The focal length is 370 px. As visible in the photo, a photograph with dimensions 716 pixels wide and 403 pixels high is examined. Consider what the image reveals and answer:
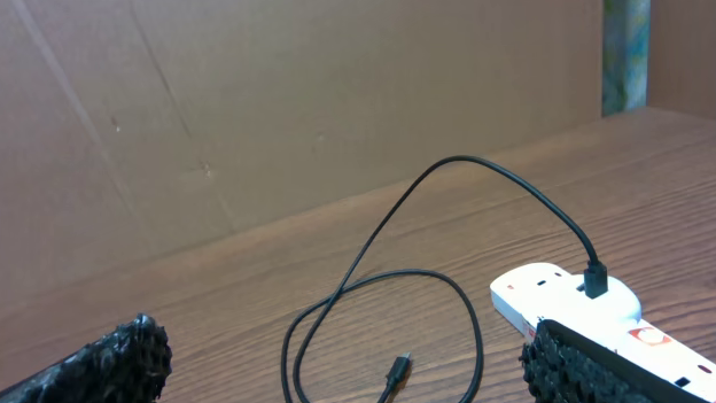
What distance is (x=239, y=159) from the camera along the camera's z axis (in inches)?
23.62

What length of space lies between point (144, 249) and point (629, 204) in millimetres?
715

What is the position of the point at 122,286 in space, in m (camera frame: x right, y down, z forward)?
(-0.374, 0.135, 0.582)

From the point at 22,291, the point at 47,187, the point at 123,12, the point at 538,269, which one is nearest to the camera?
the point at 538,269

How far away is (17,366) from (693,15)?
1.015 metres

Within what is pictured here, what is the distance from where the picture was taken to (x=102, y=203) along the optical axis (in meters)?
0.603

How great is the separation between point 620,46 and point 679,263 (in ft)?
1.423

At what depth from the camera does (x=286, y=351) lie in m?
0.356

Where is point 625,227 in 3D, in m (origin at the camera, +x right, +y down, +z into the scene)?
(0.274, 0.027, 0.381)

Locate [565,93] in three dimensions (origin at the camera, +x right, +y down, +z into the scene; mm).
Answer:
(344, -179, 617)

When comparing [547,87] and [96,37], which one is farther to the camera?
[547,87]

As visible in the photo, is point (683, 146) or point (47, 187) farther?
point (47, 187)

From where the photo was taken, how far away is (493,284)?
1.066 ft

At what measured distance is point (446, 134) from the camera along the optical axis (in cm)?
62.1

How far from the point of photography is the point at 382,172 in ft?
2.080

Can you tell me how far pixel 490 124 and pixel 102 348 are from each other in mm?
633

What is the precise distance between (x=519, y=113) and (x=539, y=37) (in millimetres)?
117

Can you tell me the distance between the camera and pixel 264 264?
51.7 centimetres

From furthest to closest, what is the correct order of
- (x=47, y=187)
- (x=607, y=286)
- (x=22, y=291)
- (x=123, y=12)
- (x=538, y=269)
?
(x=22, y=291) → (x=47, y=187) → (x=123, y=12) → (x=538, y=269) → (x=607, y=286)

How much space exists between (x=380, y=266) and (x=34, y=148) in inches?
22.07

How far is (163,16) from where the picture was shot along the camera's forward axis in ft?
1.690

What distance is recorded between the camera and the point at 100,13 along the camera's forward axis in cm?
50.7

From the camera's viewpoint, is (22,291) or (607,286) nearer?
(607,286)
